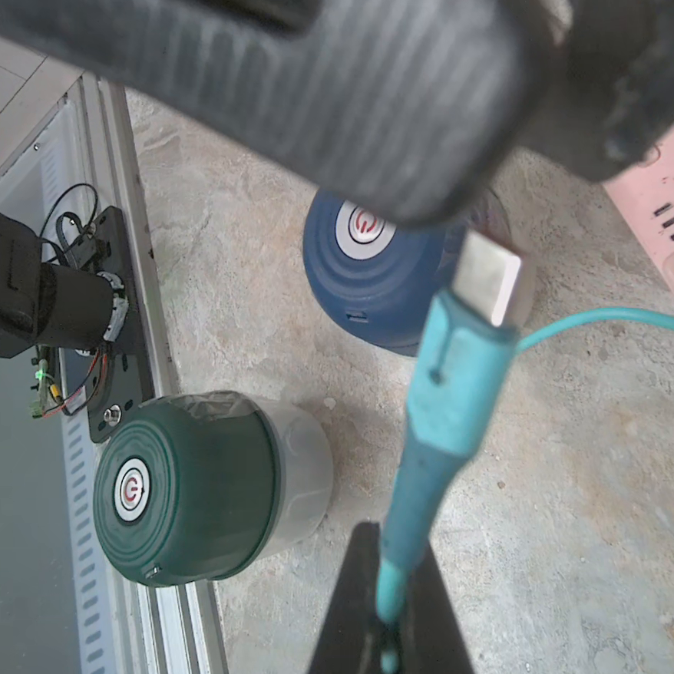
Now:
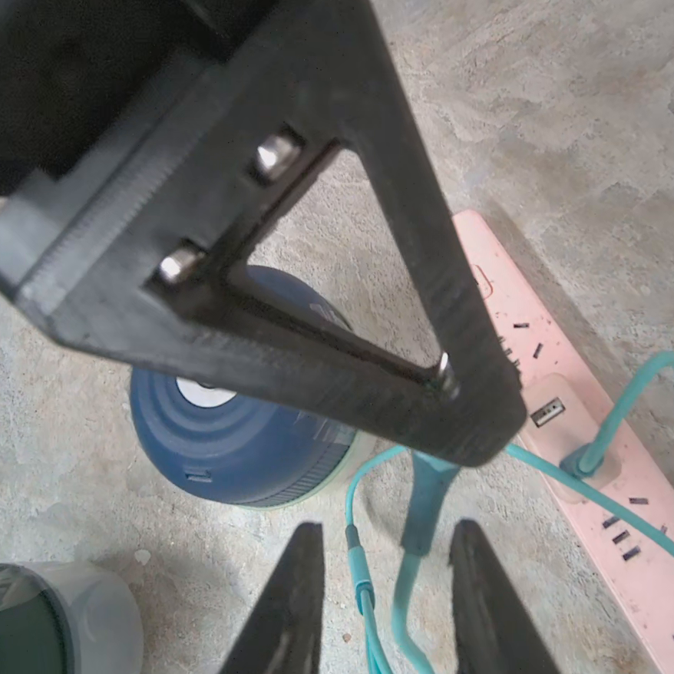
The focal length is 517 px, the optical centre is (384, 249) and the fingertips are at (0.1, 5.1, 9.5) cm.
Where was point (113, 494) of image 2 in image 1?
[306, 353]
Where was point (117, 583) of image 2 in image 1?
[311, 420]
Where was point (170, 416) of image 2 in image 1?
[335, 270]
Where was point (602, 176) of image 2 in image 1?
out of view
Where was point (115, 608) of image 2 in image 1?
[311, 437]
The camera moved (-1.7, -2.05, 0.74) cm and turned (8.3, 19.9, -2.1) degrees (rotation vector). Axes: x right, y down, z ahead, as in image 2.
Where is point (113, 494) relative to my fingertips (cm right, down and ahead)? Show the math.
Same point in image 1: (306, 353)
Lens distortion: small, but non-square pixels can throw off triangulation
Estimated depth ≈ 29.5 cm
Right of the camera ≈ -15.4 cm
Down from the camera ≈ 13.0 cm
Offset = (right, down, depth) − fingertips = (-15.4, 13.0, 29.5) − (0.1, 5.1, 9.5) = (-15.5, 7.9, 20.0) cm
Between the fingers? no
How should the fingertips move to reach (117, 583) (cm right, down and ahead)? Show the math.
Same point in image 1: (311, 420)
Lens distortion: small, but non-square pixels can throw off triangulation
Estimated depth ≈ 26.7 cm
Right of the camera ≈ -13.8 cm
Down from the camera ≈ 16.0 cm
Offset = (right, down, depth) − fingertips = (-13.8, 16.0, 26.7) − (0.1, 5.1, 9.5) = (-13.9, 10.9, 17.2) cm
Between the fingers? no
